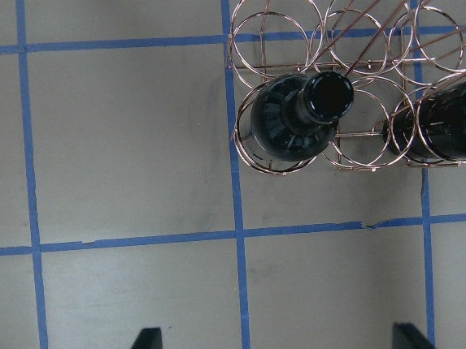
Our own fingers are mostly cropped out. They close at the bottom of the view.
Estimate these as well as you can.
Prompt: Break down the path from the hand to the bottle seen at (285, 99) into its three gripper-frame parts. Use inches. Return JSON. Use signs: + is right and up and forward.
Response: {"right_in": 1, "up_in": 5, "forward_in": 5}

